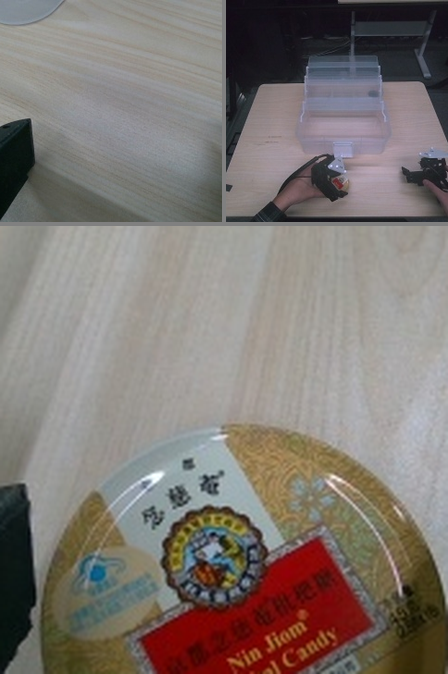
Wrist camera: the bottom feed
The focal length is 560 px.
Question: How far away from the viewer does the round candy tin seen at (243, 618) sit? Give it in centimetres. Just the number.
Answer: 9

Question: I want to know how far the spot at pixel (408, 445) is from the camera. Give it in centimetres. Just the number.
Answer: 13

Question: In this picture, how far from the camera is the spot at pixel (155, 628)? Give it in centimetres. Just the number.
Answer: 9

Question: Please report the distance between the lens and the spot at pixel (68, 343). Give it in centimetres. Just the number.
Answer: 14

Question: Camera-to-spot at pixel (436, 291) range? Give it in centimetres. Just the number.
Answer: 15

